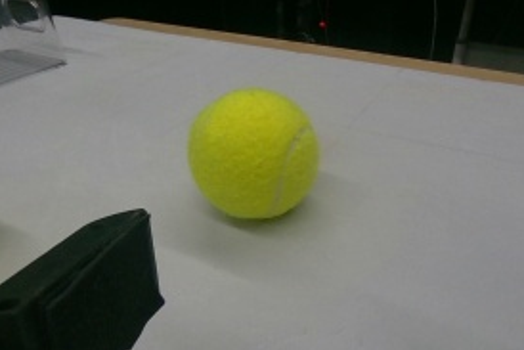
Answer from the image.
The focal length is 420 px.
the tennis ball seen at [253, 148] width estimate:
6.2 cm.
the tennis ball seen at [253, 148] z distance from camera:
18.6 cm.
